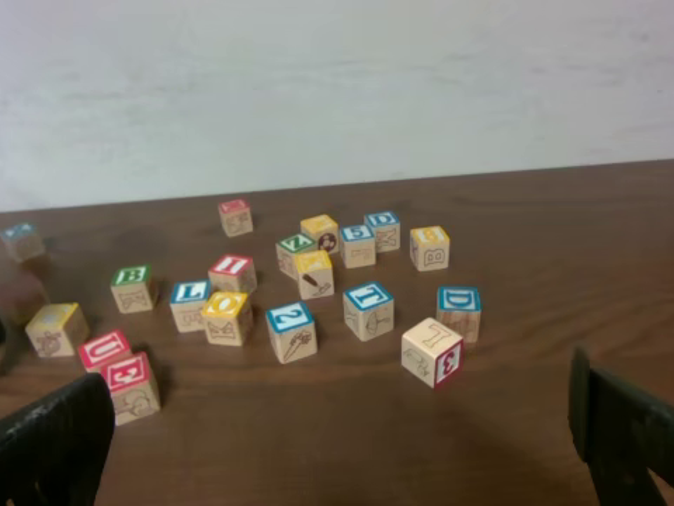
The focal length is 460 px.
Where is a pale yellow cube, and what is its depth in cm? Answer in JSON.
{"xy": [56, 329], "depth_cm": 34.3}
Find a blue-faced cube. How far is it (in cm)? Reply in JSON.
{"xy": [368, 308], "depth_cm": 34.1}
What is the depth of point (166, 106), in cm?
55.7
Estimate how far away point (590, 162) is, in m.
0.629
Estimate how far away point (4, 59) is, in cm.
52.1
